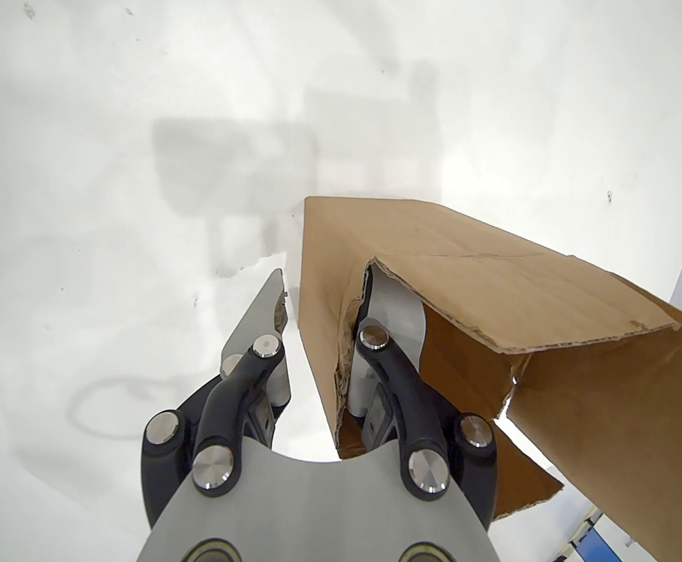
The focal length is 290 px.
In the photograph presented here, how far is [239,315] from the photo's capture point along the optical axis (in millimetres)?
163

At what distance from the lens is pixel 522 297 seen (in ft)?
0.232

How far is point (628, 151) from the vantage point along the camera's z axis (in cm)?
19.5

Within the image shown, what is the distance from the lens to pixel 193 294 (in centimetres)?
15.0

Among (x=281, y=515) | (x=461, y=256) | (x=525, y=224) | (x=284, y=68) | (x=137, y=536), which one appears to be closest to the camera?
(x=281, y=515)

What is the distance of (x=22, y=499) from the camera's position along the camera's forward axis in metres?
0.179

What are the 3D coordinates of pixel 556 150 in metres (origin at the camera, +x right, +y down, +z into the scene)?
(0.132, -0.080, 0.176)

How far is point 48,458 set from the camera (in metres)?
0.170

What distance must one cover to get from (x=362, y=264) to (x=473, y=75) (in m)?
0.129

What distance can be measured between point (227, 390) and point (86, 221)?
0.356ft

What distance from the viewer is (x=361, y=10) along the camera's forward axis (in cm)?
11.5

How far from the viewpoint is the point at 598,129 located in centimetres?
17.9

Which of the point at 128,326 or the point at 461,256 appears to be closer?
the point at 461,256

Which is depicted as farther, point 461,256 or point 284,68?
point 284,68

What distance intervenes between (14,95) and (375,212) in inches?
5.65

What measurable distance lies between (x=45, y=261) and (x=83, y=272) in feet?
0.050

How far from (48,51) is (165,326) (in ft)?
0.411

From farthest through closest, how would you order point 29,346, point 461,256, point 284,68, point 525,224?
point 525,224 > point 29,346 > point 284,68 > point 461,256

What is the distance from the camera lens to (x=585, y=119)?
172 mm

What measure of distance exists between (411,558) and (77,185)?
16.3cm

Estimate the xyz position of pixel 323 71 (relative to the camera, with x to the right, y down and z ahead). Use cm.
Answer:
(-0.9, -9.0, 12.2)

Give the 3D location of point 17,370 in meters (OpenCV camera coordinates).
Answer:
(-0.169, 0.047, 0.141)

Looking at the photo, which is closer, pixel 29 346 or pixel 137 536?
pixel 29 346
